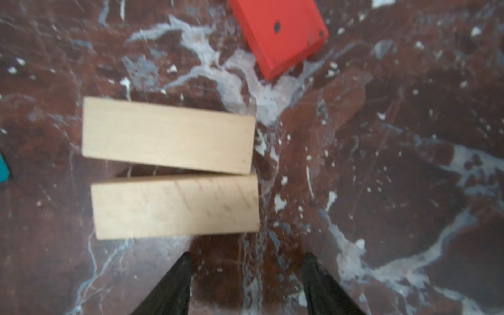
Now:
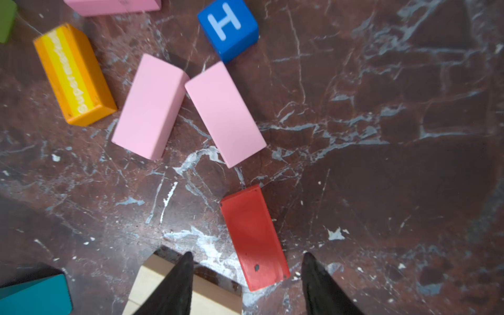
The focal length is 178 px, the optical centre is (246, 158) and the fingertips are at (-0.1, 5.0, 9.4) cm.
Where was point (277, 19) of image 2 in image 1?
out of view
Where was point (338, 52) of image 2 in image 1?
out of view
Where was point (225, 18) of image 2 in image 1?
out of view
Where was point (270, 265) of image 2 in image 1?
[298, 20]
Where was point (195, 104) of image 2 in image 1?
out of view
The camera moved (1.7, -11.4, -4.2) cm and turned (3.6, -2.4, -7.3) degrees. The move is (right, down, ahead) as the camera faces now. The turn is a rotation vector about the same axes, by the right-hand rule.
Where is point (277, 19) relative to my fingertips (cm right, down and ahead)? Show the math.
In image 1: out of view, so can't triangulate
Depth by eye: about 12.8 cm
Right of the camera: about 2.3 cm
Down from the camera: about -9.4 cm
Offset = (right, down, depth) - fingertips = (2.3, -9.4, 12.8) - (-0.1, 5.0, 9.4) = (2.4, -14.4, 3.4) cm
Would closing now pinch that exact spot? no
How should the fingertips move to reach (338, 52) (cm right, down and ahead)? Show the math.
In image 1: out of view, so can't triangulate
Depth by eye: about 12.8 cm
Right of the camera: about 6.7 cm
Down from the camera: about -7.2 cm
Offset = (right, down, depth) - fingertips = (6.7, -7.2, 12.8) - (-0.1, 5.0, 9.4) = (6.8, -12.2, 3.4) cm
Would closing now pinch that exact spot? no
